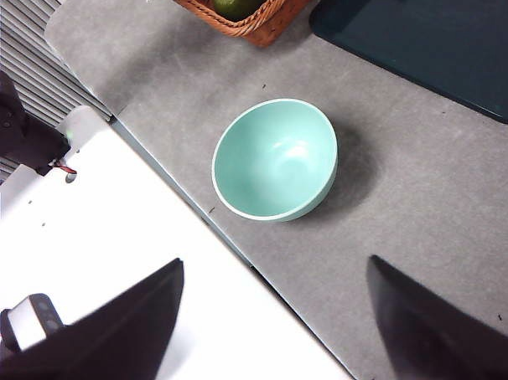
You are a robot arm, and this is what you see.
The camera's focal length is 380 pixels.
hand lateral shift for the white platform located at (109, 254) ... left: 188 millimetres
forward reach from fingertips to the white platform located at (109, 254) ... 267 millimetres
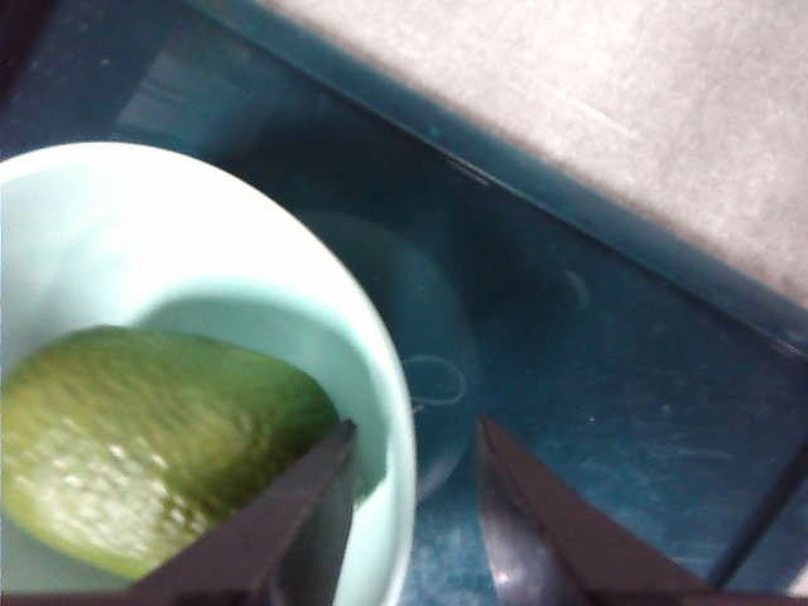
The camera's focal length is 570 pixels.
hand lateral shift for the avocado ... left: 54 millimetres
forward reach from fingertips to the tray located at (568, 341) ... 29 millimetres
